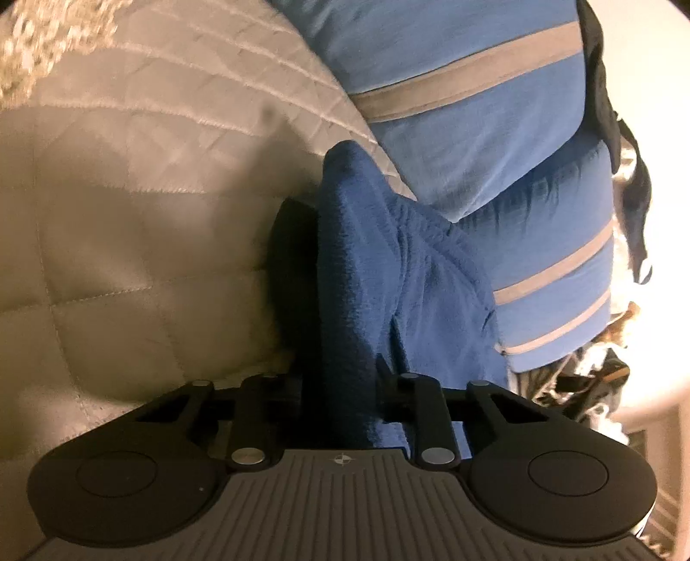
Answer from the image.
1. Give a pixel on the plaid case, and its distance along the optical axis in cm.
not in frame
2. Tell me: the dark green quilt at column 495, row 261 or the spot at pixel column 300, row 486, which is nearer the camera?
not in the image
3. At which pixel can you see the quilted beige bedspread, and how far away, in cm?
column 129, row 224, 9.8 centimeters
